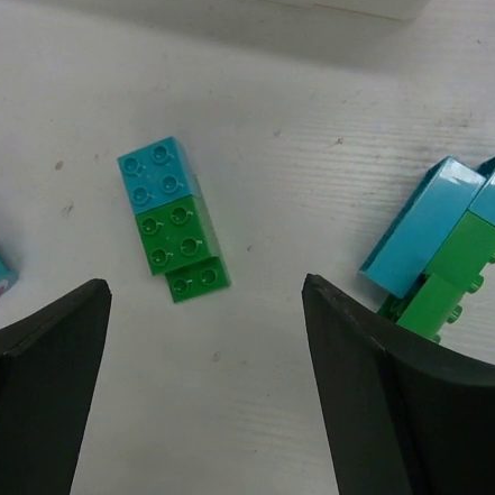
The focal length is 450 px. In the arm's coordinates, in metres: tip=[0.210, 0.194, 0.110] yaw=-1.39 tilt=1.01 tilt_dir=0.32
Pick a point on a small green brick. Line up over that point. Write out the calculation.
Small green brick: at (175, 230)
Going straight down, the gripper lands at: (248, 283)
Error right in the image ≈ -0.030 m
Error up in the image ≈ 0.026 m
Image right, in the arm's axes = (cos(yaw), sin(yaw)) = (cos(-1.39), sin(-1.39)) = (0.180, -0.984)
Image up, in the arm's axes = (-sin(yaw), cos(yaw)) = (0.984, 0.180)
Move = error right × image right + error up × image up = -0.030 × (0.180, -0.984) + 0.026 × (0.984, 0.180) = (0.020, 0.034) m
Goal = tip + move = (0.210, 0.194) + (0.020, 0.034) = (0.230, 0.228) m
Length of the move = √(0.020² + 0.034²) = 0.039 m
Lined up before moving (within 0.02 m)? 0.039 ≥ 0.02, so no
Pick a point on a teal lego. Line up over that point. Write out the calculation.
Teal lego: at (449, 186)
Going straight down, the gripper lands at: (248, 283)
Error right in the image ≈ 0.094 m
Error up in the image ≈ 0.041 m
Image right, in the arm's axes = (cos(yaw), sin(yaw)) = (cos(-1.39), sin(-1.39)) = (0.180, -0.984)
Image up, in the arm's axes = (-sin(yaw), cos(yaw)) = (0.984, 0.180)
Move = error right × image right + error up × image up = 0.094 × (0.180, -0.984) + 0.041 × (0.984, 0.180) = (0.057, -0.085) m
Goal = tip + move = (0.210, 0.194) + (0.057, -0.085) = (0.267, 0.109) m
Length of the move = √(0.057² + (-0.085)²) = 0.102 m
Lined up before moving (within 0.02 m)? 0.102 ≥ 0.02, so no
